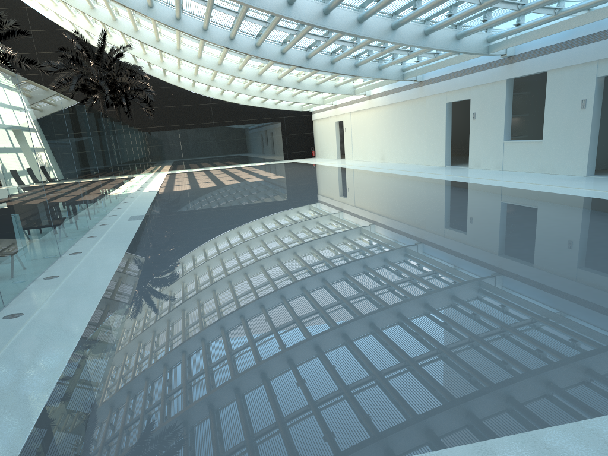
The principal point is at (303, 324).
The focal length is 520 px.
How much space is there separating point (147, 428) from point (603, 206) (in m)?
8.84

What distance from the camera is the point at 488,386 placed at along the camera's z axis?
316cm

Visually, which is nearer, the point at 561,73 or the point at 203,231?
the point at 203,231

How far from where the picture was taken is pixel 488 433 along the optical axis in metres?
2.69

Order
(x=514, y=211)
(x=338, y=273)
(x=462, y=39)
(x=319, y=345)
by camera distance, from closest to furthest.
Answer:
1. (x=319, y=345)
2. (x=338, y=273)
3. (x=514, y=211)
4. (x=462, y=39)

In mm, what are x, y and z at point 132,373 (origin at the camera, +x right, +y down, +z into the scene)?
(-1251, 361, 3782)

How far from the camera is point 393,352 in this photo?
148 inches

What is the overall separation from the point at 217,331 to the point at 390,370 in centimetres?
170

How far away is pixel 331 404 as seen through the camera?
311 centimetres

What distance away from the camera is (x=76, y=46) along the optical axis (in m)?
23.9

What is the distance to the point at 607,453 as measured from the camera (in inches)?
95.4

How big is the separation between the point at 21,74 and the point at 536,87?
103ft

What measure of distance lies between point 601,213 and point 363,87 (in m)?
19.1

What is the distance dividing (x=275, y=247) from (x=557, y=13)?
374 inches

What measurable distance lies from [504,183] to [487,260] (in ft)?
26.7

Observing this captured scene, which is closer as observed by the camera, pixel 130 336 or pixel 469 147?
pixel 130 336

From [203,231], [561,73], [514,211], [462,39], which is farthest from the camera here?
[462,39]

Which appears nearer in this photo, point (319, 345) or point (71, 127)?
point (319, 345)

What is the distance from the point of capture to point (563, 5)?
11.8m

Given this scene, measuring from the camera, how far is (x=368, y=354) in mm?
3774

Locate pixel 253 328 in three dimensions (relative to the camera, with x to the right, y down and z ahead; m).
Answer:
(-0.44, 0.03, 4.50)

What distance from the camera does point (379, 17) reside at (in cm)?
1379

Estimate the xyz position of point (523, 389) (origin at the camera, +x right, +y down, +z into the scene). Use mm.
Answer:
(1318, 389, 3100)
